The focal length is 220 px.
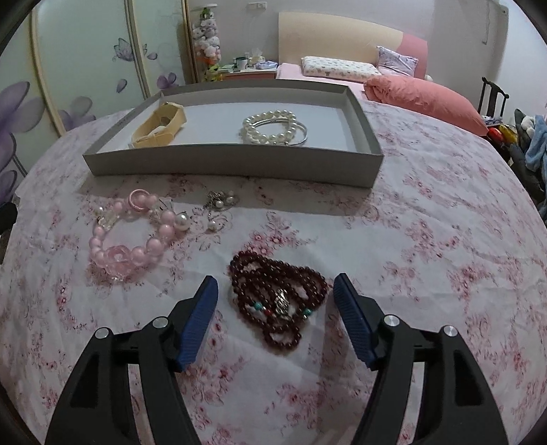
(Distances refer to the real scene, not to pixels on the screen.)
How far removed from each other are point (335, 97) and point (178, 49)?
198.7cm

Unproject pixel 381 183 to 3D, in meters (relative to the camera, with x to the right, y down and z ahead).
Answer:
(0.097, -0.035, 0.177)

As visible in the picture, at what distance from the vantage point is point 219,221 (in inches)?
6.04

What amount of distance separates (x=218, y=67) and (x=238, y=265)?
214.9 centimetres

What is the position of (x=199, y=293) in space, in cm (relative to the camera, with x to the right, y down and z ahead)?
(-3.6, 3.4, 9.6)

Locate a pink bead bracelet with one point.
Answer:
(132,241)

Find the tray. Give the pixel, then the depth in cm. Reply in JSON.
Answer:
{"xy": [224, 163], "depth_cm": 17.1}

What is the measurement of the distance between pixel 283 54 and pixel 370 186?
6.696 ft

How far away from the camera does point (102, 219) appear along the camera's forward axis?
0.152 m

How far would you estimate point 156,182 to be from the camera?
0.608 ft

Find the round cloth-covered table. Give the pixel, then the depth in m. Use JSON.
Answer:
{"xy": [434, 241], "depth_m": 0.136}

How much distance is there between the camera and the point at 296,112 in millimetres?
267

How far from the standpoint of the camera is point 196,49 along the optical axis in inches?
56.52

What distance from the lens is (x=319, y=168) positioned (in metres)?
0.162

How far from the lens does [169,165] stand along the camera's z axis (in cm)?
17.9

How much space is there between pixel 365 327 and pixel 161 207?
0.162 meters

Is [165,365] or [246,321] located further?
[246,321]

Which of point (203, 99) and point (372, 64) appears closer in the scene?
point (203, 99)

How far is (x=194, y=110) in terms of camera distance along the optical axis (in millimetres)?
293

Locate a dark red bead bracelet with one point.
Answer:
(262,276)
